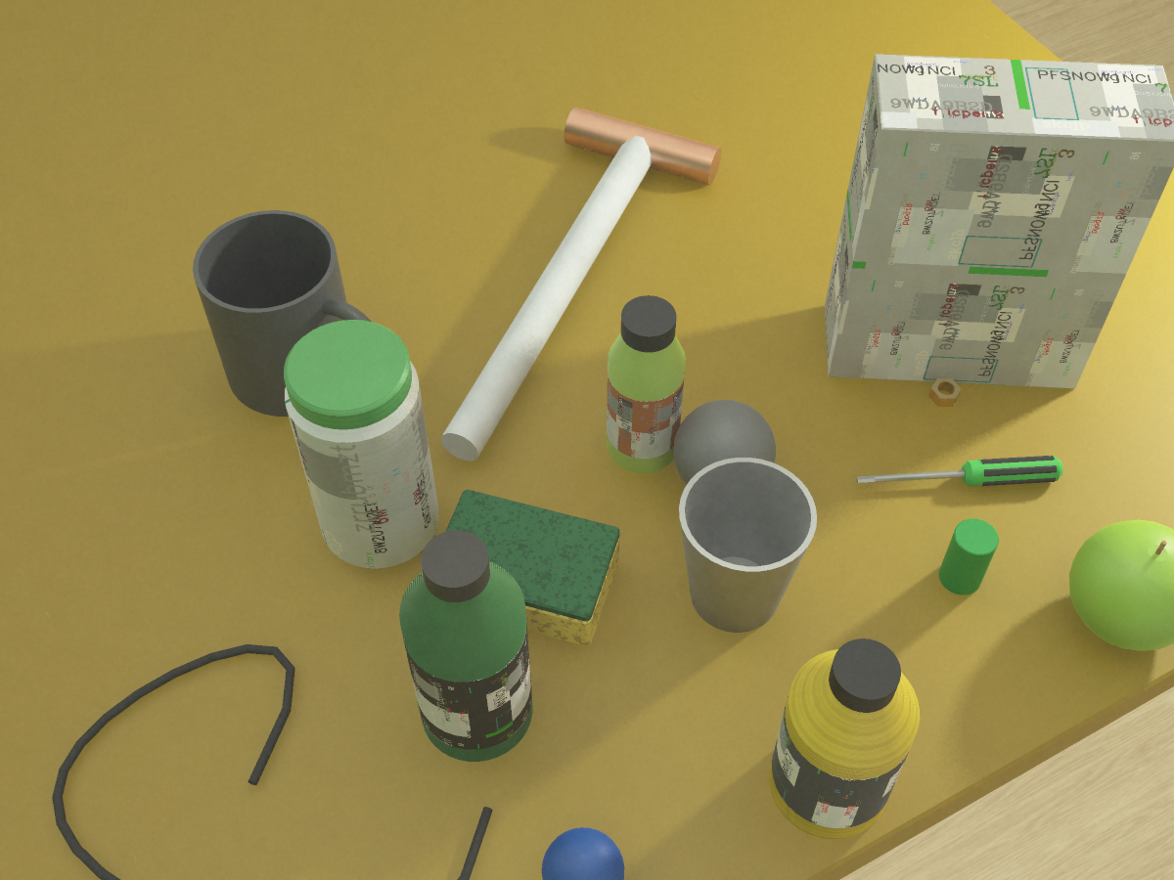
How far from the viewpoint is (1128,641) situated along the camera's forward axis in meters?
0.724

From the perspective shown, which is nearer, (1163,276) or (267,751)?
(267,751)

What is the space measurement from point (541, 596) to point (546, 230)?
31.3 cm

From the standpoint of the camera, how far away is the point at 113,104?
1031 mm

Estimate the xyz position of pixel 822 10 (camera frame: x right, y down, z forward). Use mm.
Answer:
(187, -342, 1098)

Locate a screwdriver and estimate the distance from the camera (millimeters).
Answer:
(988,472), 808 millimeters

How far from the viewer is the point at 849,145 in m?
1.002

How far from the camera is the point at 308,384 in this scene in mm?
681

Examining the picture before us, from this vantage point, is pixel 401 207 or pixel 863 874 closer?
pixel 401 207

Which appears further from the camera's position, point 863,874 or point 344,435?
point 863,874

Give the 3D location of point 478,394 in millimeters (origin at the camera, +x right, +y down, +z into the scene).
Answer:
(-65, -27, 830)

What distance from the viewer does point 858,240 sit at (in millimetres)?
774

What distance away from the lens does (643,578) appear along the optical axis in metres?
0.782

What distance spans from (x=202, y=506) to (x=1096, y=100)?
54.7cm

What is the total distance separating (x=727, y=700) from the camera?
736 mm

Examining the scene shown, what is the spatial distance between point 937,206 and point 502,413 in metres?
0.280

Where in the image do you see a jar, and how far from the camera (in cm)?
[362,442], 68.6 cm

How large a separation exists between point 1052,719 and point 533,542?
291 millimetres

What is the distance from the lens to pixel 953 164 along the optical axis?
2.381 ft
